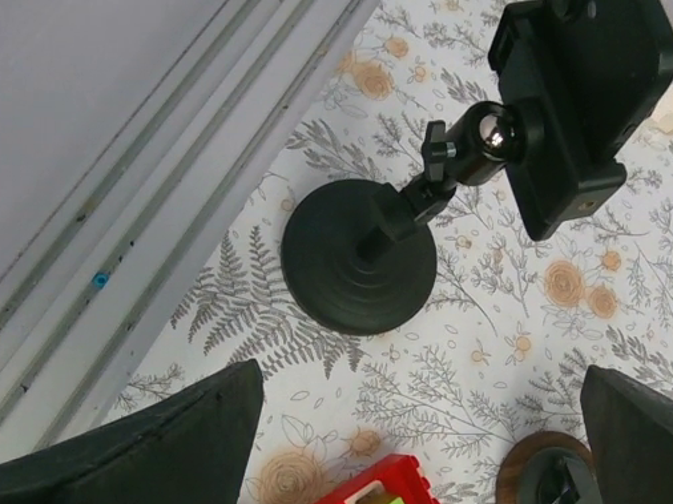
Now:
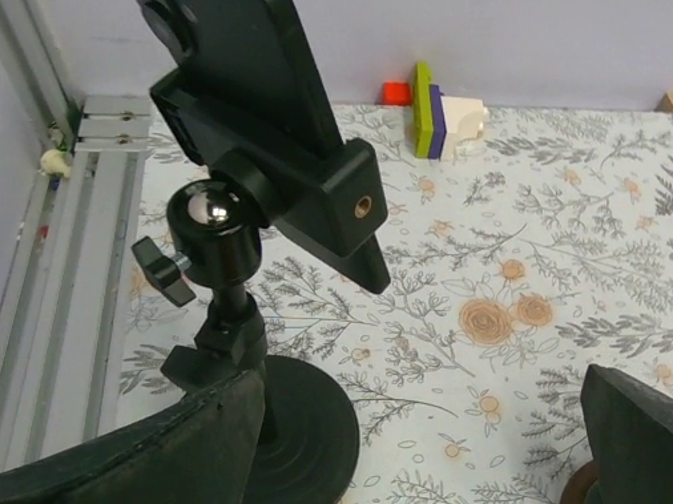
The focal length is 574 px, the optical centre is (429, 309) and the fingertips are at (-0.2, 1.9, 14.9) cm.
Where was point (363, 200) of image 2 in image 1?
[591, 202]
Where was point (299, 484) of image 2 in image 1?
[367, 305]
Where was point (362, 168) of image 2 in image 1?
[609, 186]
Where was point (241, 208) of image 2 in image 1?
[512, 147]
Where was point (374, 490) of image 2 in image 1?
[409, 343]
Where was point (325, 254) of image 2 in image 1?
[524, 200]
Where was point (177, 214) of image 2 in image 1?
[472, 121]
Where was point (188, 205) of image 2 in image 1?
[483, 118]
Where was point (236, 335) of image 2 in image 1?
[430, 204]
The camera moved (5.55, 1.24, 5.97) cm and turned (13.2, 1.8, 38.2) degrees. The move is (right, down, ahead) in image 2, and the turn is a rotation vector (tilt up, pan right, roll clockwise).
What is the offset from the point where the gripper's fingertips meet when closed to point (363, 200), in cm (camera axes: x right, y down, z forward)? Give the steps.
Match in image 1: (591, 202)
Lens distortion: small
Without the rotation = (591, 202) rotated by (-13.2, -1.8, -38.2) degrees = (513, 258)
Disparity in x = 513 - 363 = 150 px
Pixels from centre = 513 - 429 = 84 px
Depth = (focal length · move right - pixels from centre · move ahead) / disparity = (574 · 5.55 - 84 · 5.97) / 150 = (3185.7 - 501.48) / 150 = 2684.22 / 150 = 17.9 cm
Right of the camera = (x - centre x) · depth / focal length = (363 - 429) · 17.9 / 574 = -2.1 cm
Down from the camera = (y - centre y) · depth / focal length = (200 - 309) · 17.9 / 574 = -3.4 cm
From the fingertips = (right, down, depth) - fingertips = (-2.1, -3.4, 17.9) - (-0.2, 1.9, 14.9) = (-1.9, -5.3, 3.0) cm
Is that point where the fingertips would close? no
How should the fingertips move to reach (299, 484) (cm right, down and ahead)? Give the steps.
Match in image 1: (367, 305)
Lens distortion: small
Without the rotation = (367, 305) rotated by (-13.2, -1.8, -38.2) degrees = (403, 477)
Disparity in x = 403 - 299 = 104 px
Pixels from centre = 403 - 429 = -26 px
Depth = (focal length · move right - pixels from centre · move ahead) / disparity = (574 · 5.55 - (-26) · 5.97) / 104 = (3185.7 - (-155.22)) / 104 = 3340.92 / 104 = 32.1 cm
Right of the camera = (x - centre x) · depth / focal length = (299 - 429) · 32.1 / 574 = -7.3 cm
Down from the camera = (y - centre y) · depth / focal length = (484 - 309) · 32.1 / 574 = 9.8 cm
From the fingertips = (right, down, depth) - fingertips = (-7.3, 9.8, 32.1) - (-0.2, 1.9, 14.9) = (-7.1, 7.9, 17.2) cm
Is that point where the fingertips would close? no
